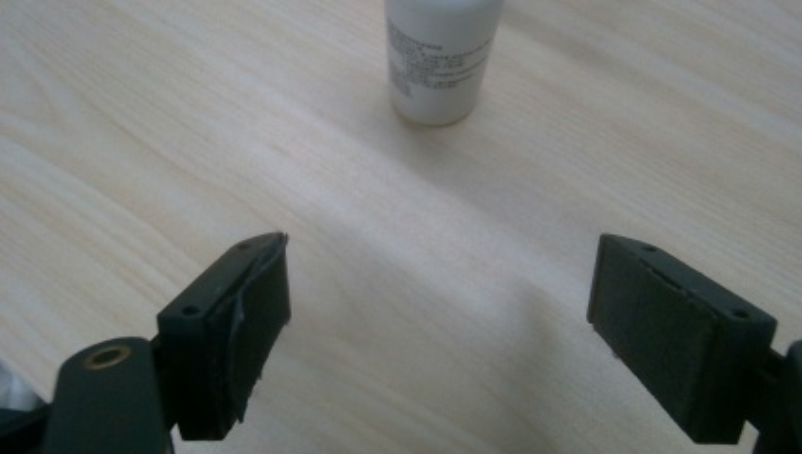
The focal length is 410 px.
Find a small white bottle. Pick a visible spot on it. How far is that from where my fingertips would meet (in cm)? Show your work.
Where the fingertips would meet: pixel (432, 250), depth ≈ 11.2 cm
Small white bottle: pixel (441, 31), depth ≈ 9.7 cm
Forward = object depth − fingertip depth = 9.7 − 11.2 = -1.5 cm
Right of the fingertips ≈ 0.1 cm
Down from the fingertips ≈ -5.3 cm
Total distance = √(forward² + right² + down²) = √((-1.5)² + 0.1² + (-5.3)²) = 5.5 cm
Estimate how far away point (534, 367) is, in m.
0.114
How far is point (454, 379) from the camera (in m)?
0.113
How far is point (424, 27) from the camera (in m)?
0.097
